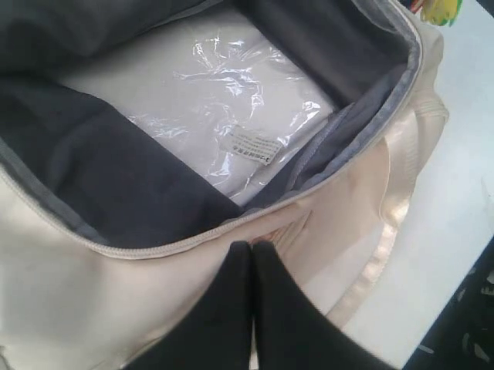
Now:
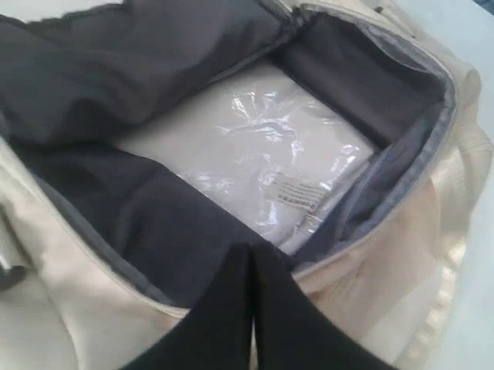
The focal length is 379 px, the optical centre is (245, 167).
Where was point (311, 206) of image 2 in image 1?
[266, 159]
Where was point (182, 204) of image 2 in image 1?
[128, 146]
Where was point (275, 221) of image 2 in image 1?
[227, 172]
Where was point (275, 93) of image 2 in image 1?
[239, 42]
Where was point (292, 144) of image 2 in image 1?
[253, 97]
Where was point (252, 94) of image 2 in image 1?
[215, 41]
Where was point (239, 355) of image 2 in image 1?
on the gripper
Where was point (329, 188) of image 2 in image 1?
[286, 143]
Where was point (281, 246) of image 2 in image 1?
[232, 196]
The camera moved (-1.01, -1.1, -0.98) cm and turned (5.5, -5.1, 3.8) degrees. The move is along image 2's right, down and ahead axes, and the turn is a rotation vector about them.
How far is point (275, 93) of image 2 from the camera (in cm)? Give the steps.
Same point in image 1: (239, 42)
Lens distortion: small
Without the rotation = (239, 42) rotated by (-5.5, 5.1, -3.8) degrees = (266, 81)
Shift in y = 81 - 93 = -12 px
Pixels from centre = 81 - 167 = -86 px
Depth = (focal length * move down - pixels from centre * move ahead) / shift = (379 * (-1.1) - (-86) * (-0.98)) / (-12) = (-416.9 - 84.28) / (-12) = -501.18 / (-12) = 41.8 cm
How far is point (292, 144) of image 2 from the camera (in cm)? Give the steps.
Same point in image 1: (253, 97)
Lens distortion: small
Without the rotation = (253, 97) rotated by (-5.5, 5.1, -3.8) degrees = (283, 132)
Shift in y = 132 - 144 = -12 px
Pixels from centre = 132 - 167 = -35 px
Depth = (focal length * move down - pixels from centre * move ahead) / shift = (379 * (-1.1) - (-35) * (-0.98)) / (-12) = (-416.9 - 34.3) / (-12) = -451.2 / (-12) = 37.6 cm
